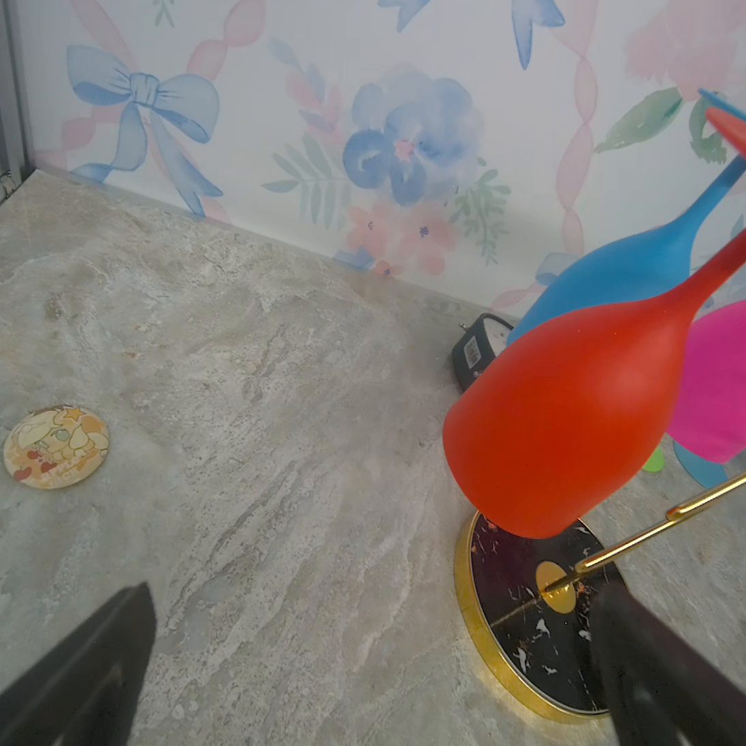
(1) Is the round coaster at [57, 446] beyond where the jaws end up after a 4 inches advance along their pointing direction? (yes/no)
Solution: Yes.
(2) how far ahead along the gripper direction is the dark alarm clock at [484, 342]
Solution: Roughly 36.3 centimeters ahead of the tips.
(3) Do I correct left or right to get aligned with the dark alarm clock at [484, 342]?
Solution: Right for the dark alarm clock at [484, 342].
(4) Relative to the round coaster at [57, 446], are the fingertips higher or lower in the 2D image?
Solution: The fingertips are lower in the 2D image.
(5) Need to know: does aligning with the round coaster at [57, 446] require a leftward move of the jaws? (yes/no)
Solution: Yes.
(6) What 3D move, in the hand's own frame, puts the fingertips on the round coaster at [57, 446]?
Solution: Using the gripper's own axes, the move from the fingertips to the round coaster at [57, 446] is 20.3 centimeters left, 10.1 centimeters down and 18.4 centimeters forward.
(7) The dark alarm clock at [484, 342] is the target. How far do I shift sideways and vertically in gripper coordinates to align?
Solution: It's 12.2 centimeters right and 11.8 centimeters down in the gripper's frame.
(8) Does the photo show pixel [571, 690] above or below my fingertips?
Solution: In the photo, pixel [571, 690] is below the fingertips.
